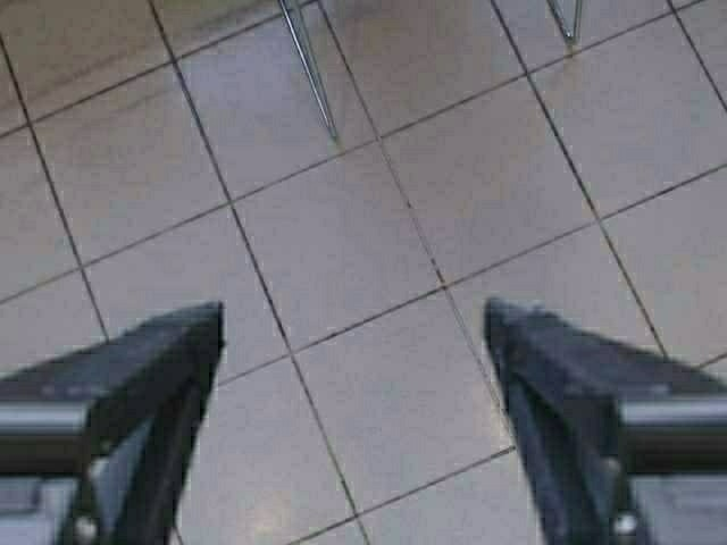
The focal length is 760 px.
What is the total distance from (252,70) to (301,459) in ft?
2.209

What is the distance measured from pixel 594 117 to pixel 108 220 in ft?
2.795

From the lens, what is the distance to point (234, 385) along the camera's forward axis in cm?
125.4

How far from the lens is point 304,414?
48.89 inches

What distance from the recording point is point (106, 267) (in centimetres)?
128.3

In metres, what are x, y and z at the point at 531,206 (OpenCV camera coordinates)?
(0.280, -0.145, 1.265)

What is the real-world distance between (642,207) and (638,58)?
0.844ft

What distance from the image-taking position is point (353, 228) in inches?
50.31

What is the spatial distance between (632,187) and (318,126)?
0.541m

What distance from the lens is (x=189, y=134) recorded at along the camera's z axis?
1.302 meters

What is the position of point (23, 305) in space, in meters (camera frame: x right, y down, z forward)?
(-0.585, 0.025, 1.278)

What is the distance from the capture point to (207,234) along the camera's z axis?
128.5 cm

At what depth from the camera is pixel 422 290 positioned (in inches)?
49.65

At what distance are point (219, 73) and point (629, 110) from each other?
2.319 ft

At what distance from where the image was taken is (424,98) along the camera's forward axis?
129.1 centimetres

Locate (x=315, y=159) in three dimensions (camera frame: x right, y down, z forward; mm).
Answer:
(-87, -229, 1294)

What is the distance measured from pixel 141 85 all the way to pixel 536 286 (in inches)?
30.26

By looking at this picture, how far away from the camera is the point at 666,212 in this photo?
1.237 metres
